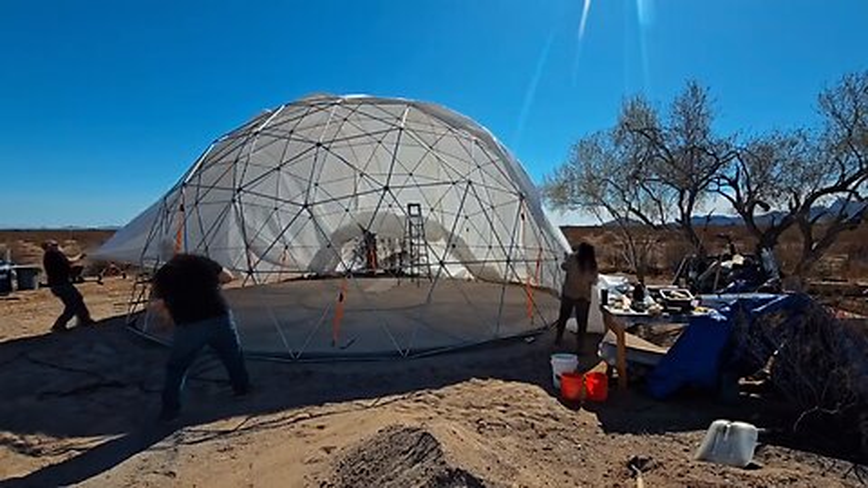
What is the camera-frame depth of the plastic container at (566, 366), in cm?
657.0
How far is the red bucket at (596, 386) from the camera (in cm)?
619.1
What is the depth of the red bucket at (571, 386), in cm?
620.3
